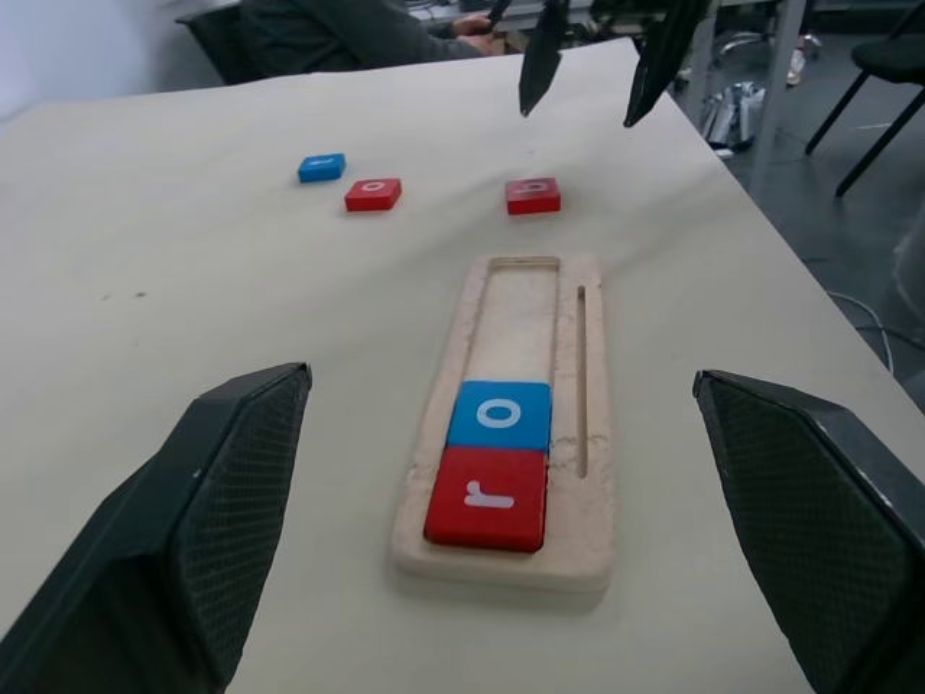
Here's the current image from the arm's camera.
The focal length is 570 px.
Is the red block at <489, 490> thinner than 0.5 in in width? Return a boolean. False
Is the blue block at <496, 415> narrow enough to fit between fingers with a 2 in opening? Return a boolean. True
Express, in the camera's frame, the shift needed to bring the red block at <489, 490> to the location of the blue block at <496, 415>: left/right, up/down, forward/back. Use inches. Right 0.1 in; up 0.7 in; forward 0.9 in
